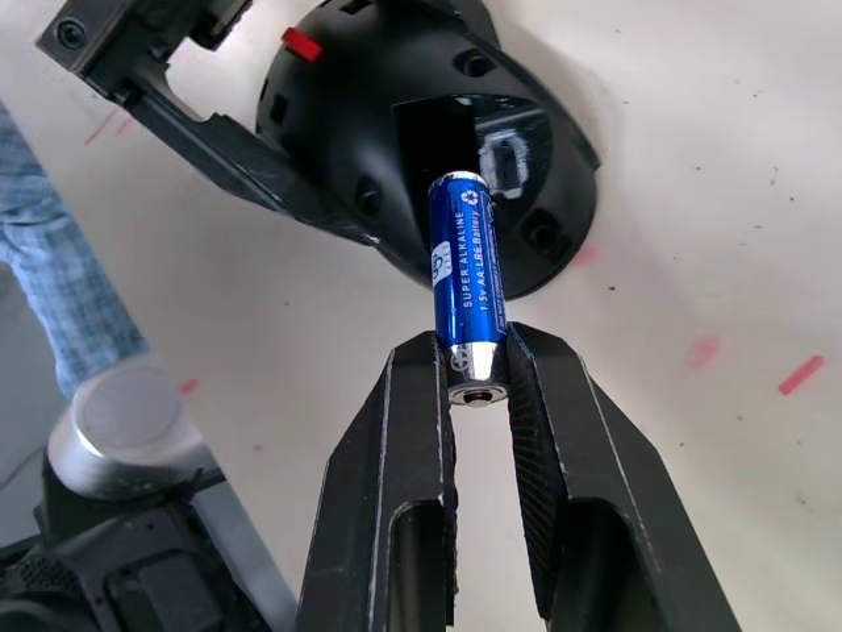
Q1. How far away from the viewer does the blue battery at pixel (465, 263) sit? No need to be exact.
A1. That's 0.11 meters.

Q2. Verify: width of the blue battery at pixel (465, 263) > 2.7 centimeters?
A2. no

